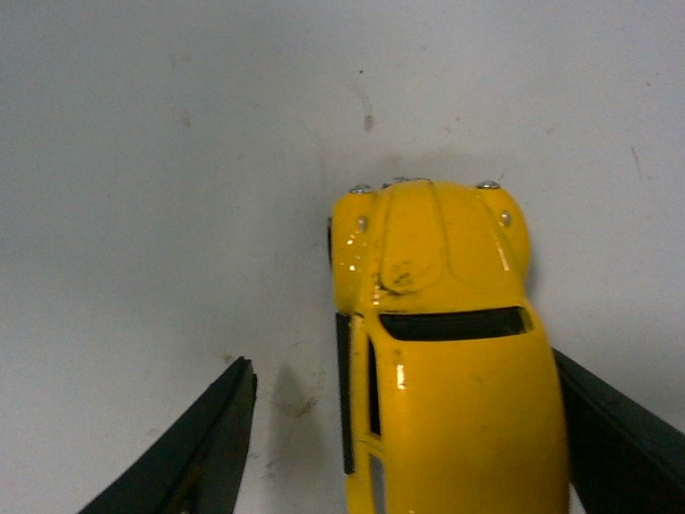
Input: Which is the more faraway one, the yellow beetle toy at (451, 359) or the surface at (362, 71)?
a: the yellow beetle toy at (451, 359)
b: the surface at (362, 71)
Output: b
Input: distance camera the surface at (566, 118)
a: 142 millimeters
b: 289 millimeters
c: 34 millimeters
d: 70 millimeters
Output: a
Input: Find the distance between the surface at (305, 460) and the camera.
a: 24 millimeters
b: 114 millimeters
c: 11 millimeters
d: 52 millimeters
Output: b
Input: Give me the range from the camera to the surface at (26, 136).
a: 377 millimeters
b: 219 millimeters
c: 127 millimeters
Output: c
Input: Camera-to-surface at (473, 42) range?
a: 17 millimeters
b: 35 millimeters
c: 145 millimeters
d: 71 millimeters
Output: c
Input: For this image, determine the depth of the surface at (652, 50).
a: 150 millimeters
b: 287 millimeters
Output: a
